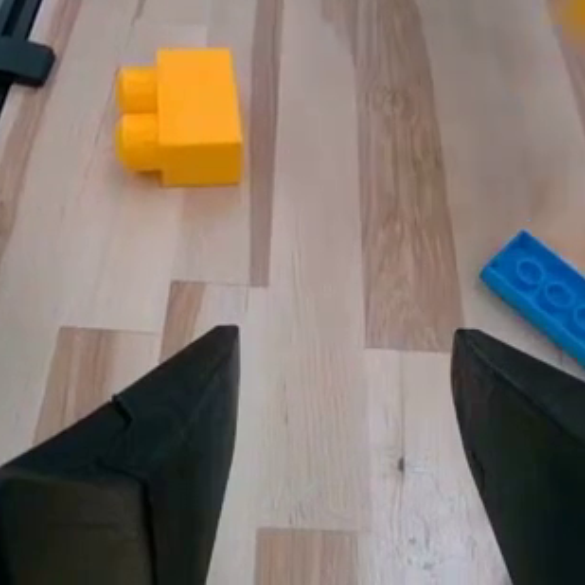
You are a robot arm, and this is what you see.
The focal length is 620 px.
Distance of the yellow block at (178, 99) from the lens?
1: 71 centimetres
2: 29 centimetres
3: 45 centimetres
2
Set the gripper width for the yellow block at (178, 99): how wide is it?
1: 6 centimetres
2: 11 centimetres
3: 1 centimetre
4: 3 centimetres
1
